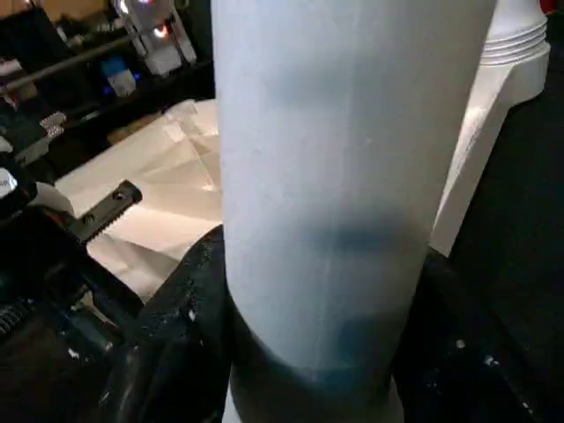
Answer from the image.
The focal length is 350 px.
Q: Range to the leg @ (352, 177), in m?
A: ~0.05 meters
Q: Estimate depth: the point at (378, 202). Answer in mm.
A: ~55 millimeters
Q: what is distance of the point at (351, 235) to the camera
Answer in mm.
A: ~57 millimeters
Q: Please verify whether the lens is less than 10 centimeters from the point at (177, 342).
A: Yes
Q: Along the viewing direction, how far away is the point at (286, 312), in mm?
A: ~65 millimeters
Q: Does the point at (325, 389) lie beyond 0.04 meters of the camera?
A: Yes
